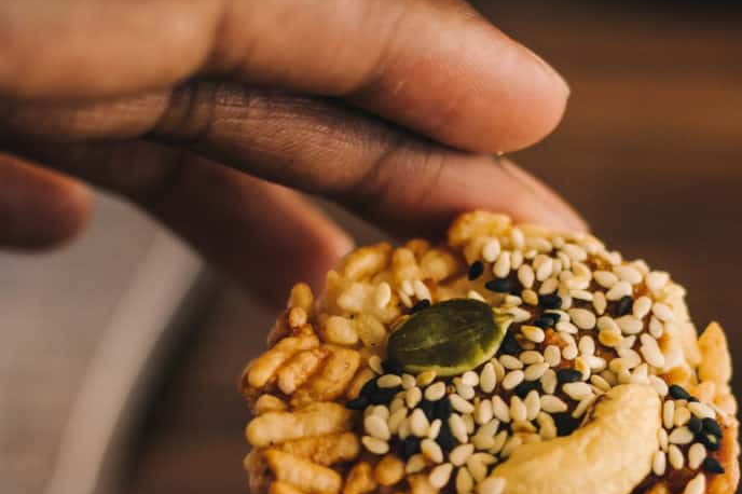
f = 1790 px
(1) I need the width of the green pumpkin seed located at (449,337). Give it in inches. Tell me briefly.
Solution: Maybe 0.3 inches.
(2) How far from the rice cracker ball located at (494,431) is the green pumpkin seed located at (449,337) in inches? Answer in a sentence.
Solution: The distance is about 0.4 inches.
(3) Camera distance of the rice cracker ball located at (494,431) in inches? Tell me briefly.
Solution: 6.4 inches.
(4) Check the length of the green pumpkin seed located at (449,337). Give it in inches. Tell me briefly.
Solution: Approximately 0.5 inches.
